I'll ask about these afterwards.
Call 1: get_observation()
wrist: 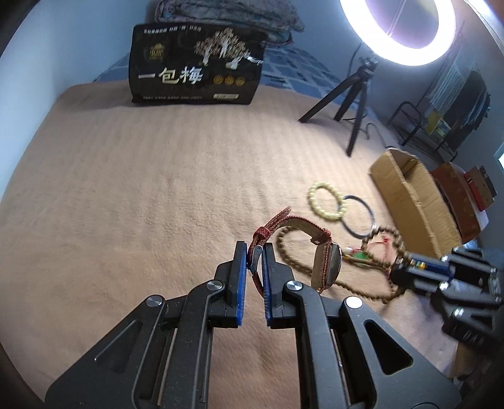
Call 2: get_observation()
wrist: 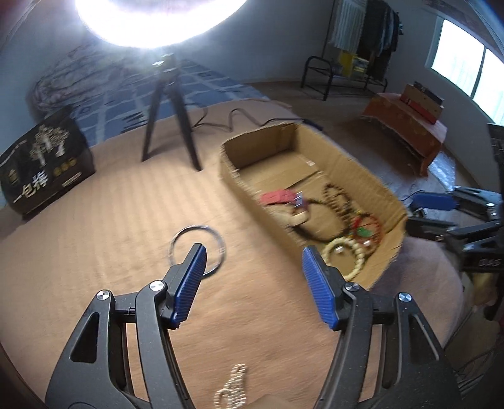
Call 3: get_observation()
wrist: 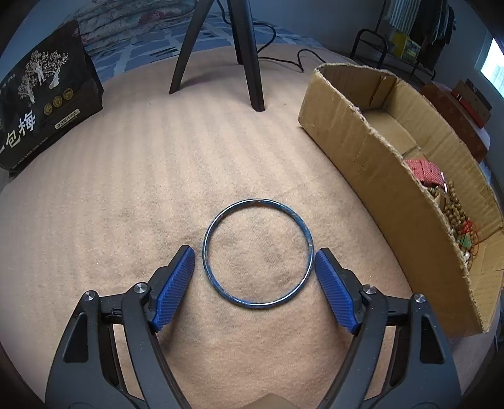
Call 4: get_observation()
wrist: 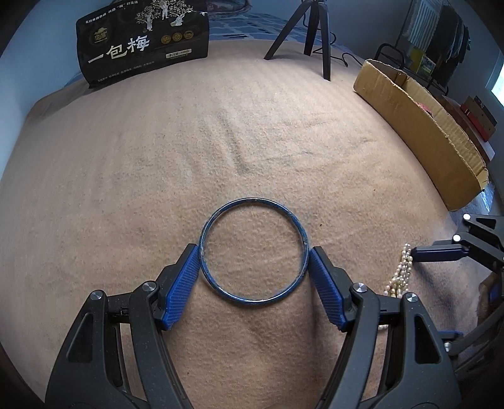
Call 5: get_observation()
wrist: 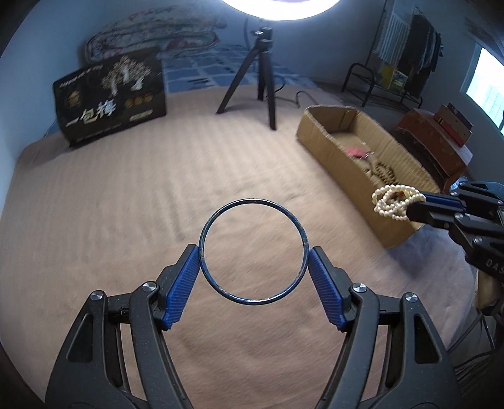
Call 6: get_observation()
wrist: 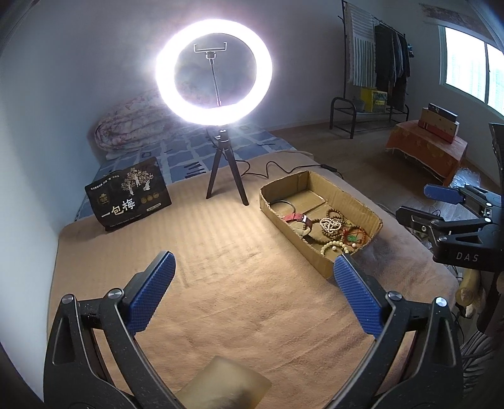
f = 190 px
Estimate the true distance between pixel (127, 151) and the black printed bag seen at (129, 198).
roughly 725 mm
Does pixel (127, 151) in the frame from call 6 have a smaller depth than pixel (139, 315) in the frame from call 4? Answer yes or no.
no
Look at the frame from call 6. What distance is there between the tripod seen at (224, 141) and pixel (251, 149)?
roughly 374 mm
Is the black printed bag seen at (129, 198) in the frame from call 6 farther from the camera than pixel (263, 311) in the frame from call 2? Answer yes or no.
yes
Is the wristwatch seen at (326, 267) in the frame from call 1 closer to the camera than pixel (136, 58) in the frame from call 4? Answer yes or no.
yes
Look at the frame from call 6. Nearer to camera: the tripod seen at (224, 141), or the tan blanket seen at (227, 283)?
the tan blanket
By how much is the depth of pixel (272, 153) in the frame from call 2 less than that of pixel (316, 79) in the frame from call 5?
1338 mm
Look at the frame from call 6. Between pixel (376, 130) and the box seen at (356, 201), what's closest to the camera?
the box seen at (356, 201)
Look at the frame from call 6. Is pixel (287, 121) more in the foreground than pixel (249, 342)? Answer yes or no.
no
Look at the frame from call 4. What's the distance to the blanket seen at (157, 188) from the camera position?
roughly 136 mm
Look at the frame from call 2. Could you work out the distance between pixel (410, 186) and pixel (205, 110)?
roughly 1199 mm
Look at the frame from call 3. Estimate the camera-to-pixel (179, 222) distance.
roughly 124 mm
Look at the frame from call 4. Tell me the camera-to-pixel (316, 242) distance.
roughly 126 mm
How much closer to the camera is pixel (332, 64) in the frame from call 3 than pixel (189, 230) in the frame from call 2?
113 mm
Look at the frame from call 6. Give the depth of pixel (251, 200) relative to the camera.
roughly 540 mm
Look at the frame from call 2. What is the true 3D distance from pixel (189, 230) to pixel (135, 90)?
roughly 773 mm
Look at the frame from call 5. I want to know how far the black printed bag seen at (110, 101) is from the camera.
roughly 257 mm
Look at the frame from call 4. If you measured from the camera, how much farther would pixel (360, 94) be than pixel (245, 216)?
roughly 120 mm
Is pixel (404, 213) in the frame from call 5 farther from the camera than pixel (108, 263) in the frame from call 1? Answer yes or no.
no
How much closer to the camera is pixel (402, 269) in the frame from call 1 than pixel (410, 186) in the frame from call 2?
798 mm
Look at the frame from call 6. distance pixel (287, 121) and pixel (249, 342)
roughly 2040 mm
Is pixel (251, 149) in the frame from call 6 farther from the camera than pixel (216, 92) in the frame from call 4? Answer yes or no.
yes
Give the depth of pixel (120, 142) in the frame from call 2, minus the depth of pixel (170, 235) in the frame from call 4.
236 mm
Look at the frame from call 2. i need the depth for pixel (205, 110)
roughly 466 mm
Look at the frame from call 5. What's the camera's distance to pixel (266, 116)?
roughly 387 mm
